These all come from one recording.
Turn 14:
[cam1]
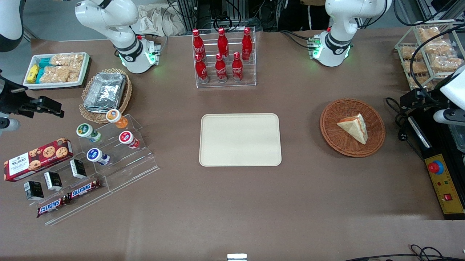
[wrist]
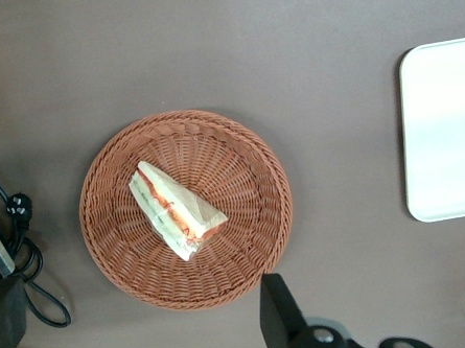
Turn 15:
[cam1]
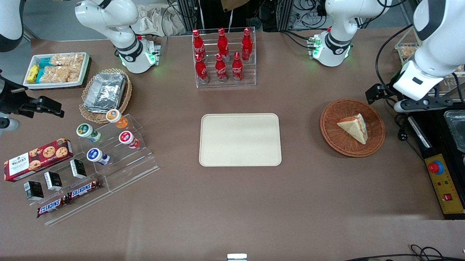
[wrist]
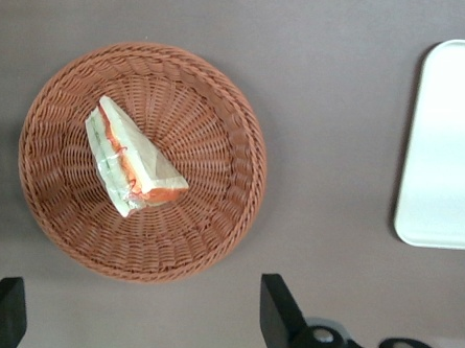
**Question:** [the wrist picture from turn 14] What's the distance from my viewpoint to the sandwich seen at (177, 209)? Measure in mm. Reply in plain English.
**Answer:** It's 509 millimetres away.

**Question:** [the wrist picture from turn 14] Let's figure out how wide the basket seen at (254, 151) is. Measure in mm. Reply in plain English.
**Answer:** 291 millimetres or so.

